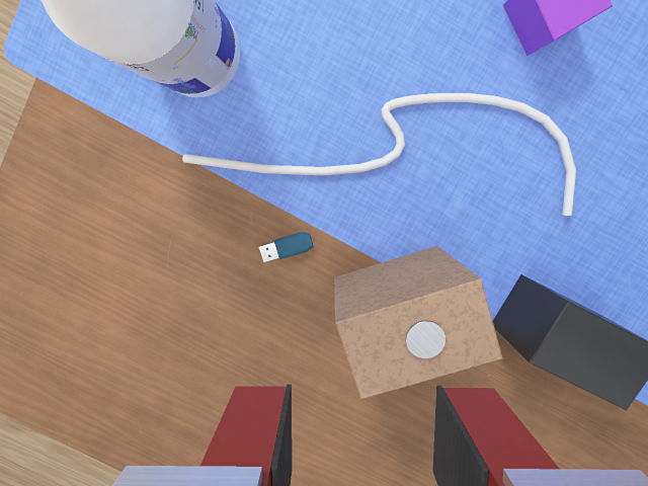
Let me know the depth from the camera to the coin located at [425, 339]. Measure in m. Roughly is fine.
About 0.22m.
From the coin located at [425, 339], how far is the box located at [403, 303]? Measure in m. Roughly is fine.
About 0.02m.
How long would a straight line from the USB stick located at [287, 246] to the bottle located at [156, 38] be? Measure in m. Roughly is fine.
About 0.16m.
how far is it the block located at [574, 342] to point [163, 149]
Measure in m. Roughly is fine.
About 0.29m.
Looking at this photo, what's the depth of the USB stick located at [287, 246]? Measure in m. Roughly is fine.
About 0.30m.
